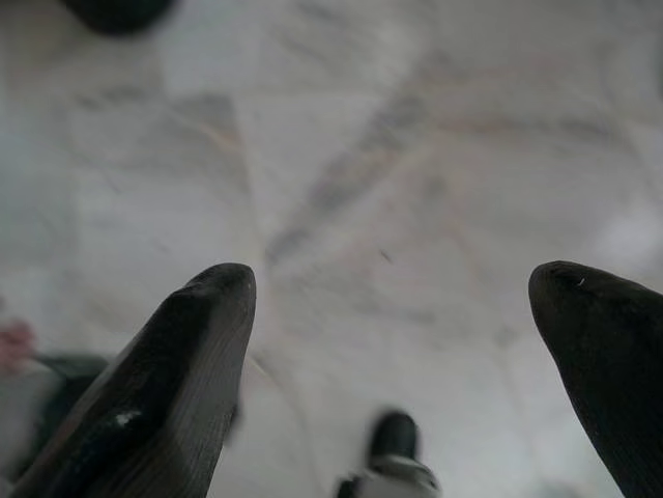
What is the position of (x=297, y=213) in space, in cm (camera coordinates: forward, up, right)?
(73.7, 5.2, -5.7)

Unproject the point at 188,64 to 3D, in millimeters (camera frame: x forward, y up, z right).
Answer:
(854, 362, -289)

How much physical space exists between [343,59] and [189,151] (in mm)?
359

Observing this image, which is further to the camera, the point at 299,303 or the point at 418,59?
the point at 418,59

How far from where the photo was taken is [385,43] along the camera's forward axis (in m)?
0.848

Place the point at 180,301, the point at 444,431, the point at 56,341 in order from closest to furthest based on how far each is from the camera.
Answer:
1. the point at 180,301
2. the point at 444,431
3. the point at 56,341

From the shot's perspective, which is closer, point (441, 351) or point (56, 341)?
point (441, 351)

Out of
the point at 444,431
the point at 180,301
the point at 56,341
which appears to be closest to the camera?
the point at 180,301

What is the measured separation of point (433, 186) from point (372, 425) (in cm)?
41.8

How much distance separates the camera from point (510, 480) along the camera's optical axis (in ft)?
1.915

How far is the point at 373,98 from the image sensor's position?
2.707 feet

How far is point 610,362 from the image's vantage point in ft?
0.234

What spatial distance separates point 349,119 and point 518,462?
2.070 ft

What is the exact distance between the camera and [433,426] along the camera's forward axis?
1.994 ft

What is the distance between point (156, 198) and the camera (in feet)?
2.720

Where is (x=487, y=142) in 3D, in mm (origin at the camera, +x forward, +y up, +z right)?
(825, 197, 309)

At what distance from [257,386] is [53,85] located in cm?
74.8

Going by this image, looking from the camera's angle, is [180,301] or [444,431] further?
[444,431]

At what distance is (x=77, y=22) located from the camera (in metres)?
0.879

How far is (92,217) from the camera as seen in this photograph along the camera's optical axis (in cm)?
84.8

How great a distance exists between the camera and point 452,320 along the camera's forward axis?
2.112 feet

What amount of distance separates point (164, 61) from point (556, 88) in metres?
0.802

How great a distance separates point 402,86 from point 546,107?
11.68 inches
